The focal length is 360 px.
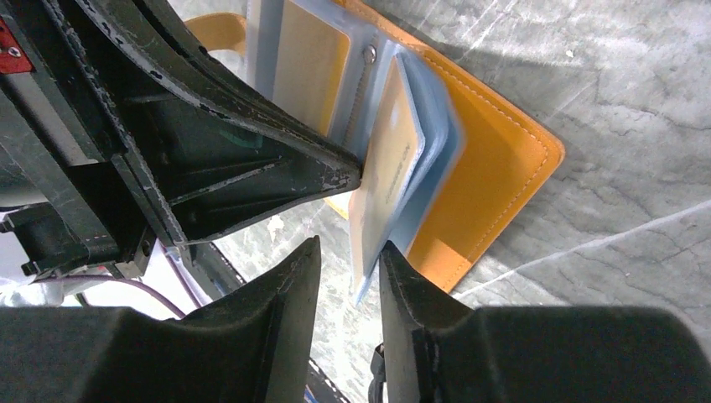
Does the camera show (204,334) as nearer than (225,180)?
Yes

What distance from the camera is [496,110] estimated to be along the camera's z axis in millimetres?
117

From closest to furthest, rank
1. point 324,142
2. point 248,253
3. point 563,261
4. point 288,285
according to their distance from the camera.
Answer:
1. point 288,285
2. point 563,261
3. point 324,142
4. point 248,253

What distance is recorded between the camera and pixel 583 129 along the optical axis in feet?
0.35

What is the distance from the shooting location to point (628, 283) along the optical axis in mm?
114

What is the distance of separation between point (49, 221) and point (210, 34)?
320 mm

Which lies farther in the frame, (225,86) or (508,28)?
(225,86)

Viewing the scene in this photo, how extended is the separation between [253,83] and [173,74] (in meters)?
0.07

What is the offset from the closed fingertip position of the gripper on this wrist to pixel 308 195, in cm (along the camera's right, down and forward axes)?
(-1.8, -2.1, 1.7)

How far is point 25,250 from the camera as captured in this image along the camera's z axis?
14.07 inches

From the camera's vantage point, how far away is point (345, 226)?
0.21 m

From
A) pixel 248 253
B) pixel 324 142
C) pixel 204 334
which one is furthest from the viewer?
pixel 248 253

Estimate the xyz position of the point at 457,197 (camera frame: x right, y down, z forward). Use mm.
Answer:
(37, -1, 141)

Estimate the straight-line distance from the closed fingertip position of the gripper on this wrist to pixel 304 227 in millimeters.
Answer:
98

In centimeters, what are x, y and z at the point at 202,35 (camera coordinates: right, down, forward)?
(-8.2, -8.5, 18.6)

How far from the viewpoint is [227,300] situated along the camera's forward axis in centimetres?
8.3

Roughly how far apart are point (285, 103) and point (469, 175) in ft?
0.30

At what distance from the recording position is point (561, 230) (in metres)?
0.12

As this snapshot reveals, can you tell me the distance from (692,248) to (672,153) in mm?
28

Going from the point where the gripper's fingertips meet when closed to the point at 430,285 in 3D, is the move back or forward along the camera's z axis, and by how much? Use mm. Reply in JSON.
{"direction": "back", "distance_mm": 56}

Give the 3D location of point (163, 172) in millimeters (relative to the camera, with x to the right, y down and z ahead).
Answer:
(-73, -10, 134)

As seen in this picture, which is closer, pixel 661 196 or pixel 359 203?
pixel 661 196

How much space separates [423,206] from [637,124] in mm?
71

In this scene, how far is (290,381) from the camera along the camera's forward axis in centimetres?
9.0

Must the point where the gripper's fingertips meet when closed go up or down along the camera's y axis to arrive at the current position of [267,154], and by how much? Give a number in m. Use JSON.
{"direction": "up", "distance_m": 0.037}

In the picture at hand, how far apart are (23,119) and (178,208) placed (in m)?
0.06

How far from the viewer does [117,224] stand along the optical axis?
12.8 cm
